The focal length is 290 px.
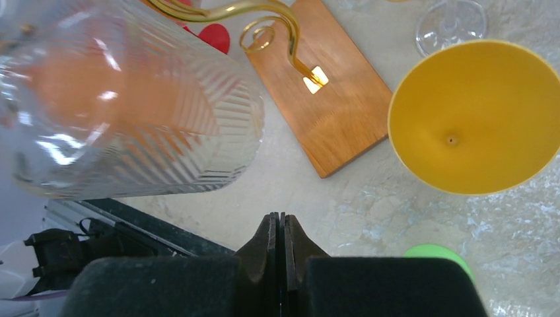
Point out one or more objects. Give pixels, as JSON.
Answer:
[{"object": "yellow glass", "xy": [472, 115]}]

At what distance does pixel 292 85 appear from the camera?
1.204 ft

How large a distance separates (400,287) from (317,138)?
0.320 m

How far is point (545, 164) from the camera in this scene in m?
0.136

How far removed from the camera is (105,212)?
22.75 inches

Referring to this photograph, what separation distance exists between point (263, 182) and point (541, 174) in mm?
303

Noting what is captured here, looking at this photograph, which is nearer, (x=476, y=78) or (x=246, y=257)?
(x=246, y=257)

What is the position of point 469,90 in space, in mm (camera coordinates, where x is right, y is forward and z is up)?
(117, 181, 46)

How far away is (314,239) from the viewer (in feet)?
1.194

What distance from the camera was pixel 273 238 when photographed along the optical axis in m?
0.103

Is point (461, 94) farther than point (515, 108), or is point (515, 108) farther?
point (461, 94)

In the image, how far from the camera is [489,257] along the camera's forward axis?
0.278m

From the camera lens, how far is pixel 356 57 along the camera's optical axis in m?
0.329

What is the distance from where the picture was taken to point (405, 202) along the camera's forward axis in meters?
0.317

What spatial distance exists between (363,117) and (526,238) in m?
0.193

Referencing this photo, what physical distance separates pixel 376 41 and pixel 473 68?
0.197 m

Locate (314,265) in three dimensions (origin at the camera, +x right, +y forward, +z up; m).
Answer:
(0.004, 0.036, -0.013)

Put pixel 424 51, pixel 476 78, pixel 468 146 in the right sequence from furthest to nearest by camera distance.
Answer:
pixel 424 51, pixel 468 146, pixel 476 78
